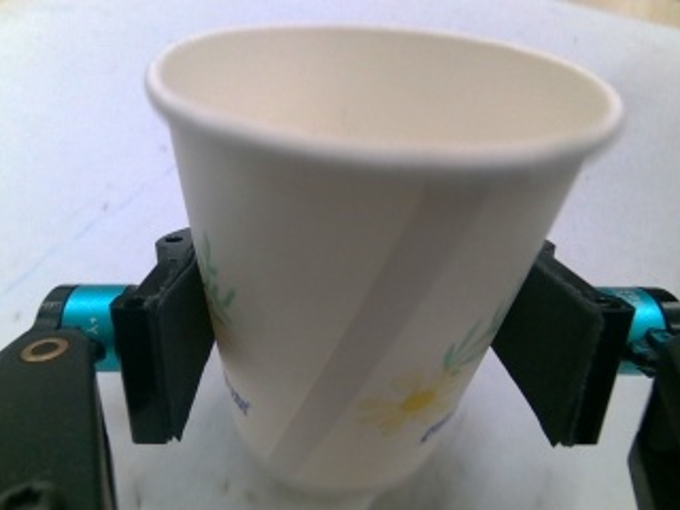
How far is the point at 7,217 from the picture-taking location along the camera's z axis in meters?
0.16

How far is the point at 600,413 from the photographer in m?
0.08

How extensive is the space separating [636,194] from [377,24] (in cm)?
17.2

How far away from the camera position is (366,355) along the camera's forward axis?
0.07 m

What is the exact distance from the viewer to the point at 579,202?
0.604ft

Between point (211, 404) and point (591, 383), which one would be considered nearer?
point (591, 383)

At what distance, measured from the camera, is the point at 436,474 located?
11.5 centimetres

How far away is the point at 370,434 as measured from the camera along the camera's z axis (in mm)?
81

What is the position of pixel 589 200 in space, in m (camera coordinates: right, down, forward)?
(0.096, -0.021, 0.185)

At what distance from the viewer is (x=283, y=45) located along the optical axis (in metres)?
0.09

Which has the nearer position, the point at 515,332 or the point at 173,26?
the point at 515,332

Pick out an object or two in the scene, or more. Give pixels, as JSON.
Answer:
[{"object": "cup", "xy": [379, 264]}]

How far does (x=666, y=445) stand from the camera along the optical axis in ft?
0.22

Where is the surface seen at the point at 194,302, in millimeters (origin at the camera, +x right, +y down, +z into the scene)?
(-27, 9, 84)

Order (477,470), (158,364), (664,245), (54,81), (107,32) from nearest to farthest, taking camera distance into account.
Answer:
(158,364) → (477,470) → (664,245) → (54,81) → (107,32)

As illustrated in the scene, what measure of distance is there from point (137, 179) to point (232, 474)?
118 mm

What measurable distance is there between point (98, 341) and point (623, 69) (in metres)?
0.29

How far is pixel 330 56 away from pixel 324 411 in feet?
0.22
